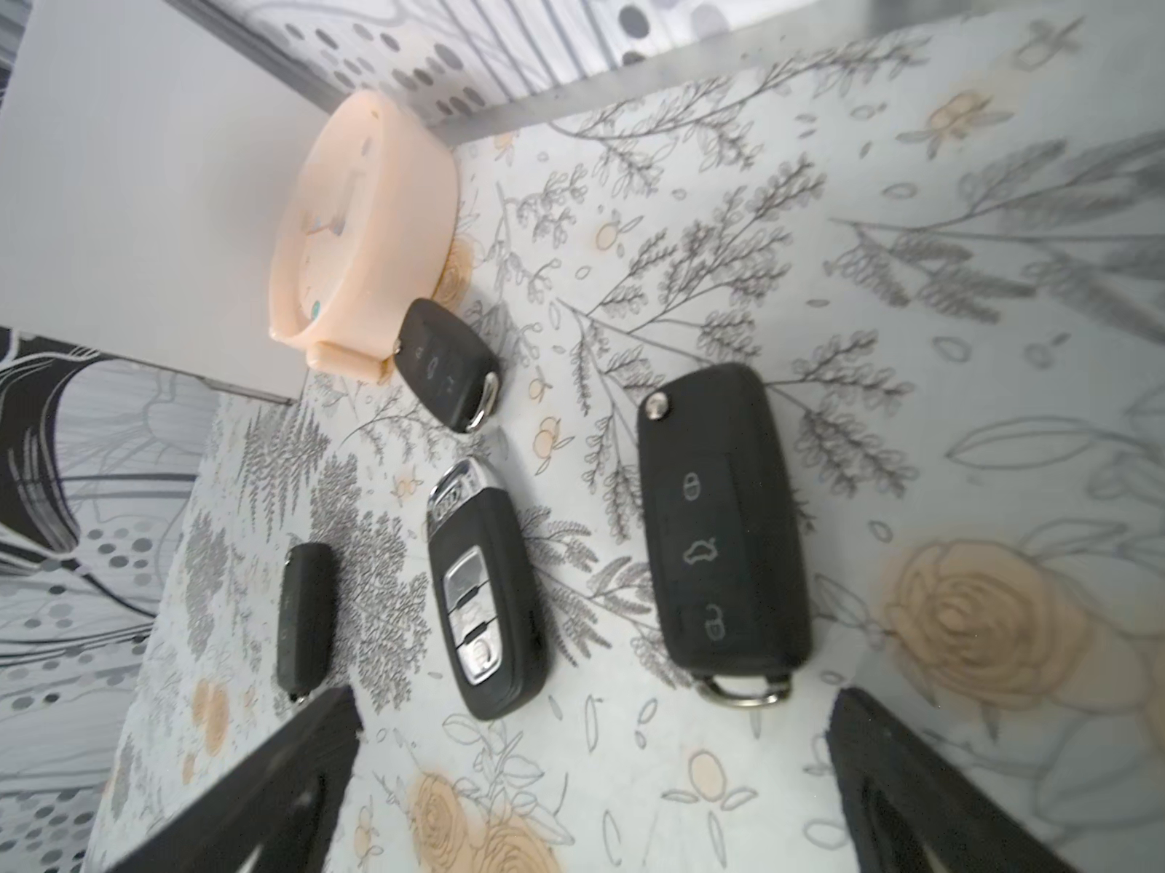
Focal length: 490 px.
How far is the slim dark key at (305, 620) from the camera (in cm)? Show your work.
True span ≈ 2.8 cm
Edges: (278, 619), (336, 623)
Span in the image = √((336 - 278)² + (623 - 619)²) = 58 px
Distance = focal length × true span / span in the image = 490 × 2.8 / 58 = 23.7 cm
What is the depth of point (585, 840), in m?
0.131
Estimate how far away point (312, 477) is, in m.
0.287
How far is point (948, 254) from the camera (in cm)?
10.2
